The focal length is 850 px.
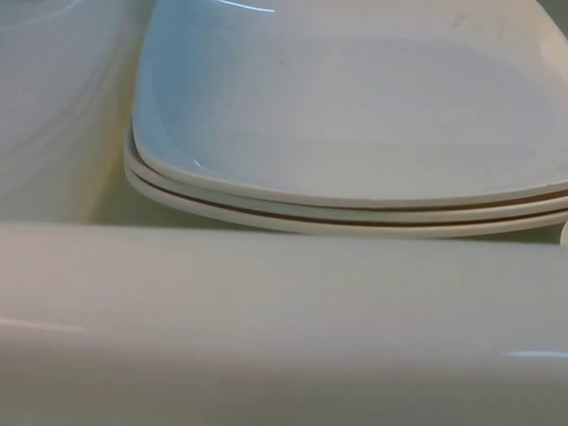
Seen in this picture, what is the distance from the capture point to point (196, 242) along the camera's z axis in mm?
139

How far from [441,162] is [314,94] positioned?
8.6 centimetres

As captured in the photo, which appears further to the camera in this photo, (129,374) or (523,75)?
(523,75)

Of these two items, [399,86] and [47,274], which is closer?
[47,274]

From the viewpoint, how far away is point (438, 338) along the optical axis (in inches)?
4.74

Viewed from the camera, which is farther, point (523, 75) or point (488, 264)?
point (523, 75)

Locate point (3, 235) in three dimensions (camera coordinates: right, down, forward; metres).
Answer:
(-0.044, 0.004, 0.143)

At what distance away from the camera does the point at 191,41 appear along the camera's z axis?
47.4 centimetres

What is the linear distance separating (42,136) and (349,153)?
0.459ft

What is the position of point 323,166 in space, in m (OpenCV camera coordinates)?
(0.018, -0.022, 0.402)

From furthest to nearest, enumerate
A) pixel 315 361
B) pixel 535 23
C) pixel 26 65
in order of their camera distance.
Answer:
pixel 535 23, pixel 26 65, pixel 315 361

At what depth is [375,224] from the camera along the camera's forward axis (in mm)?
351

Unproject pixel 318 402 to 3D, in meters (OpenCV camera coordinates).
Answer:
(0.005, 0.028, 0.125)

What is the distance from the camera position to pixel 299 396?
0.408 ft

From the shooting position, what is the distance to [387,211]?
0.350 metres

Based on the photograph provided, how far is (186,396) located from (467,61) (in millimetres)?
389

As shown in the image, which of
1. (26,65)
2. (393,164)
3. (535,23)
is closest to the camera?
(26,65)

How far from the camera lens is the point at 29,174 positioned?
33.7 cm

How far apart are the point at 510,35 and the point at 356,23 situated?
0.092m

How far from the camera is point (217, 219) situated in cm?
35.7

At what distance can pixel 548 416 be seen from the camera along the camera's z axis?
11.9cm

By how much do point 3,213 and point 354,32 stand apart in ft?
0.855
